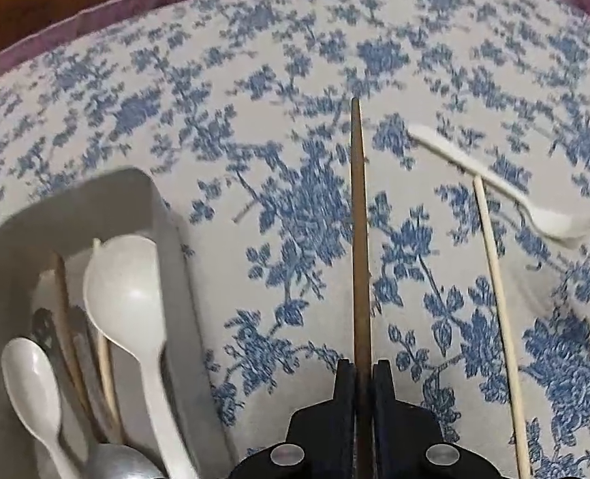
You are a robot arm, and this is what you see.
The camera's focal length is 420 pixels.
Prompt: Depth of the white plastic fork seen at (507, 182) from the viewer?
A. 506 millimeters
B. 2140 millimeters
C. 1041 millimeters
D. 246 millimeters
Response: D. 246 millimeters

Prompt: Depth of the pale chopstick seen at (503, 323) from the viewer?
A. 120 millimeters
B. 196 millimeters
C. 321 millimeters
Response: B. 196 millimeters

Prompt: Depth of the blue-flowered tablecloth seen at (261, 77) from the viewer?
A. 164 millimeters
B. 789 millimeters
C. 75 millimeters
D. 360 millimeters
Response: D. 360 millimeters

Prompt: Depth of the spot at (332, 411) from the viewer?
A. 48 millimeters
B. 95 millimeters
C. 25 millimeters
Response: B. 95 millimeters

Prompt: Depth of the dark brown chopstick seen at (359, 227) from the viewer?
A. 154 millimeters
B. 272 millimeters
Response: A. 154 millimeters

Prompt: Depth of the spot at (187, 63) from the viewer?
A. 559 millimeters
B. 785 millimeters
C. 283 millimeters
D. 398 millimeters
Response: D. 398 millimeters

